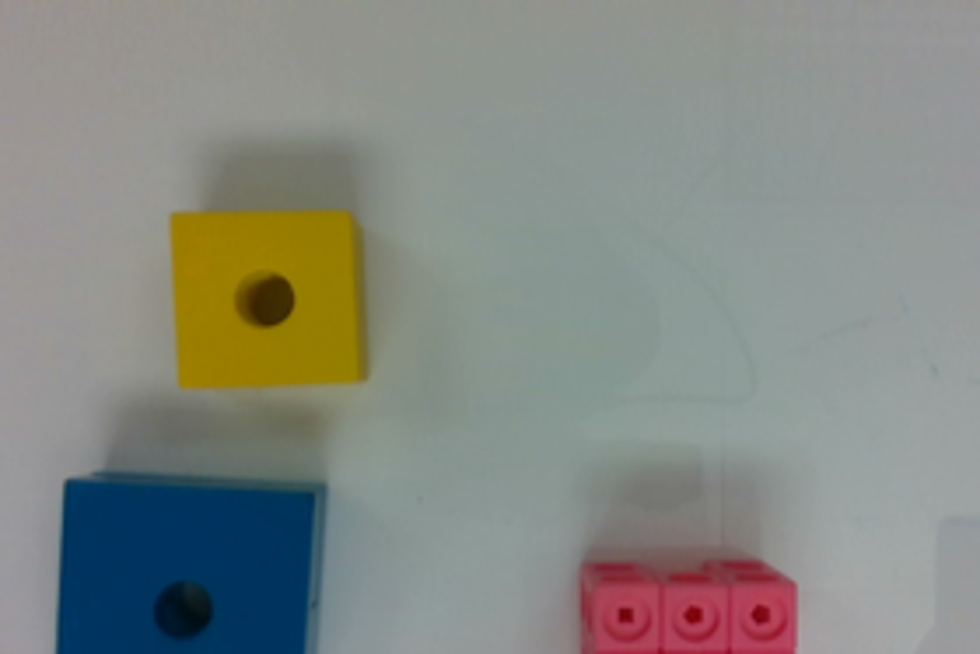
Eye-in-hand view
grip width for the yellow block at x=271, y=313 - 5.1 cm.
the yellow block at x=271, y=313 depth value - 32.3 cm.
